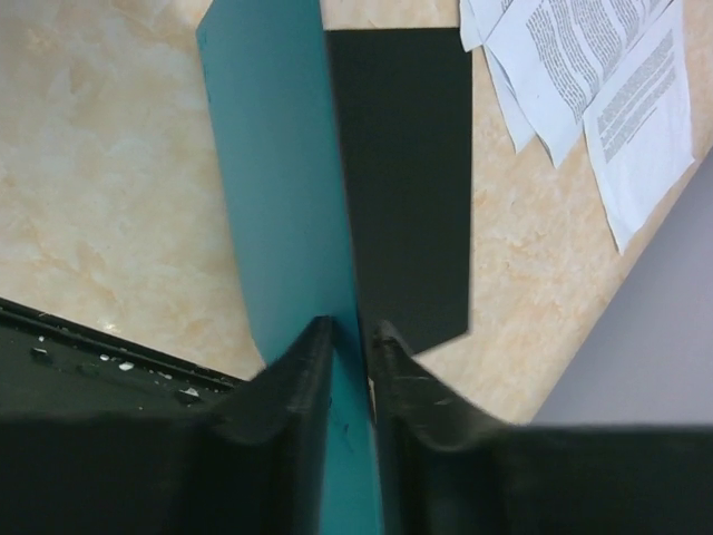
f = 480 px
(1) What's the front-to-back distance from point (453, 341) to point (646, 379), relative to the camera?
Solution: About 18.9 cm.
(2) Depth comparison between point (674, 138) and point (409, 301): which is farther?
Solution: It would be point (674, 138).
(3) Tell me the distance between the camera and point (481, 184).
Solution: Looks like 51.5 cm.
(4) If I'm looking through this camera, how far away is point (603, 349)?
Solution: The depth is 84.4 cm.
(5) Tell me how far into the scene point (42, 46) sits, measured from the camera.
Solution: 26.3 cm from the camera.
